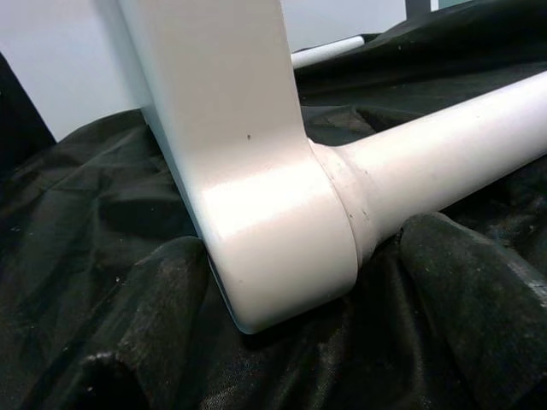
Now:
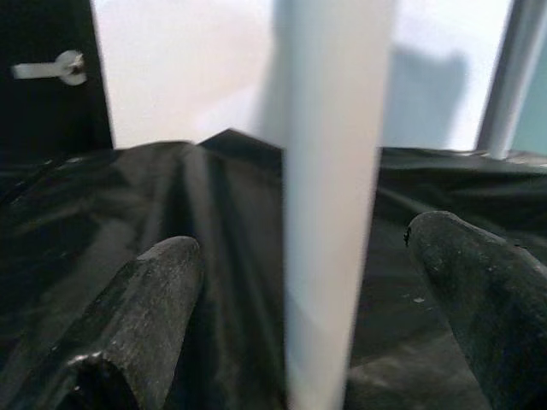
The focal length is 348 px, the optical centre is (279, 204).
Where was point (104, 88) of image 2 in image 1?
out of view
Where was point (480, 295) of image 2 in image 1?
on the gripper
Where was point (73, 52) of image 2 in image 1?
out of view
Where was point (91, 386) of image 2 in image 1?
on the gripper
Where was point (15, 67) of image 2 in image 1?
out of view
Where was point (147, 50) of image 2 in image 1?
out of view
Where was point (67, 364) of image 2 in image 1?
on the gripper
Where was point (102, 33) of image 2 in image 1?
out of view
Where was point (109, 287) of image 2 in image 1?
on the gripper
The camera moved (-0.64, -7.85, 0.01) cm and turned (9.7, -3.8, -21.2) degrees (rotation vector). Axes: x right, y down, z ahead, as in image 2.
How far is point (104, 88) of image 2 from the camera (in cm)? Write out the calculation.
Same point in image 1: out of view, so can't triangulate
Estimated depth ~ 58.4 cm
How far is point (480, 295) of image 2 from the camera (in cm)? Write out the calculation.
Same point in image 1: it moves with the camera, so can't triangulate
Estimated depth ~ 7.1 cm
